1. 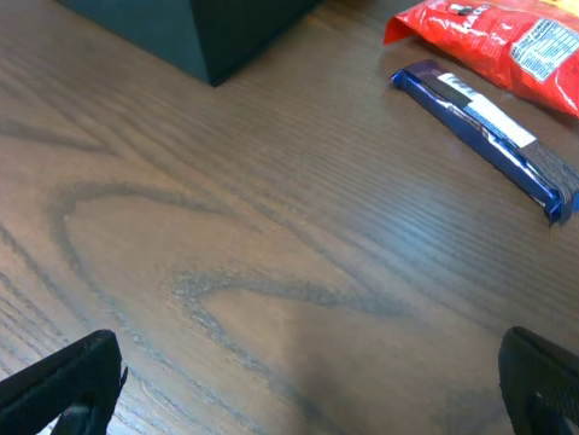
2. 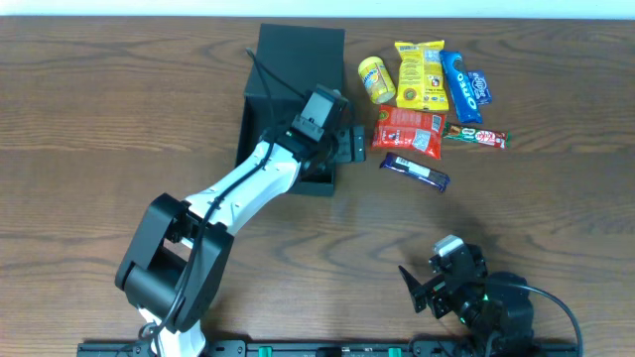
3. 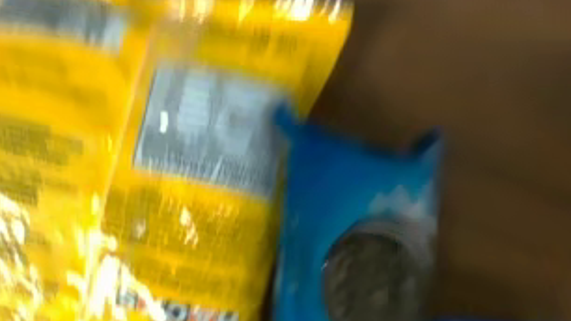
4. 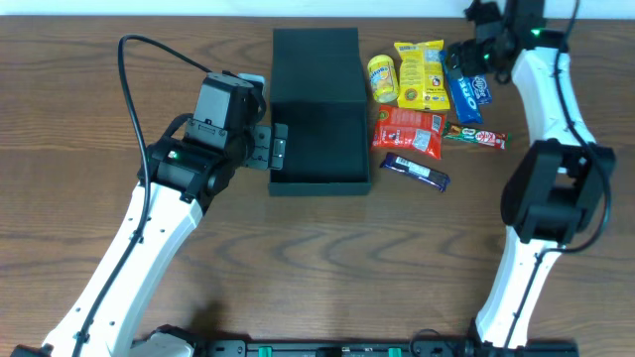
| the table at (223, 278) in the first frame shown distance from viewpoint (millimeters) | 202 |
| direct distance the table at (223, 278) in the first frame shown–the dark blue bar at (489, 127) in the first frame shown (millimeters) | 175 |
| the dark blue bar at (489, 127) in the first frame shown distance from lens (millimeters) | 226 |
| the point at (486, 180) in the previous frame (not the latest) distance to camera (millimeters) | 201 |
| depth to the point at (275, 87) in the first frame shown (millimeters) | 273 |
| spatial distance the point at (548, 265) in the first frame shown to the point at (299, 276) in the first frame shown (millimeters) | 132 |
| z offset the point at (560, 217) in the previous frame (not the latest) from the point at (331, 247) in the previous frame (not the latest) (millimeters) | 40 |
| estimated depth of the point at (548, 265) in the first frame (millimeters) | 201 |
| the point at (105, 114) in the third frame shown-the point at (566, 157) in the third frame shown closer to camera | point at (105, 114) in the third frame shown |
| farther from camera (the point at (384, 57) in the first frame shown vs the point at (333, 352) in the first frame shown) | point at (384, 57) in the first frame shown |
